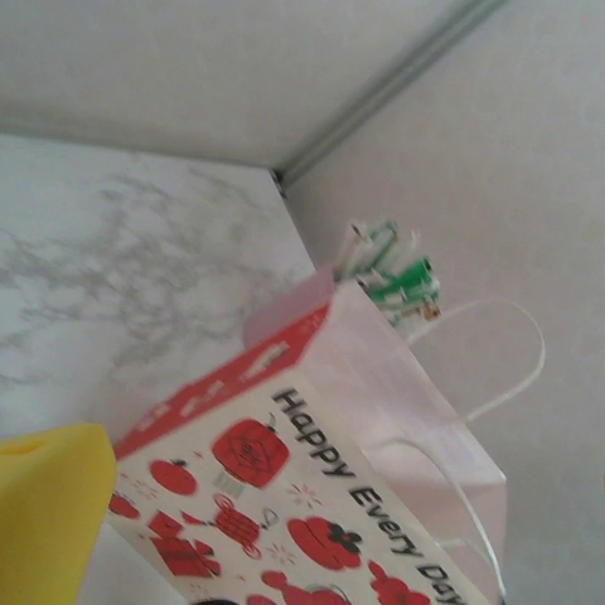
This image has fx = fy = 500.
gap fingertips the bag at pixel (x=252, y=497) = 26.9 cm
